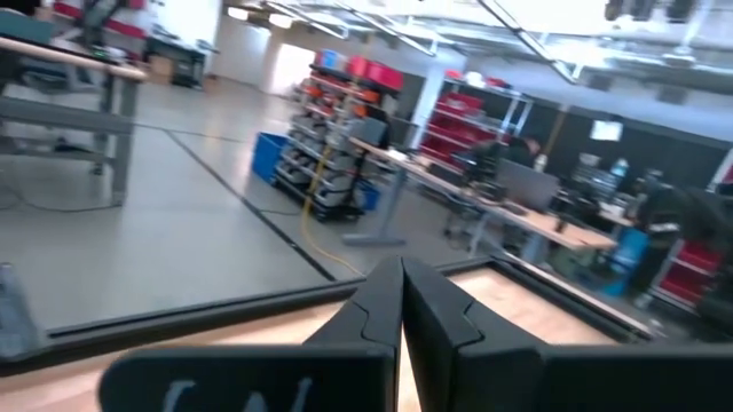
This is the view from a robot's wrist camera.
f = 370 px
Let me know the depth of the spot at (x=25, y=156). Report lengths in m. 2.396 metres.
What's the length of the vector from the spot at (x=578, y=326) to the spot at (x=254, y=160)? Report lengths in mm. 3757 millimetres.
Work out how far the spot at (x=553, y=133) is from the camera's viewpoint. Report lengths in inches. 178.9 inches.
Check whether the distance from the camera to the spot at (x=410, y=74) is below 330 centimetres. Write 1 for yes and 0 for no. 0
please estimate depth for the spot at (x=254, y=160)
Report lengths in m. 3.974 metres.
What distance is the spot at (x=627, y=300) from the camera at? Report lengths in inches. 142.4 inches.
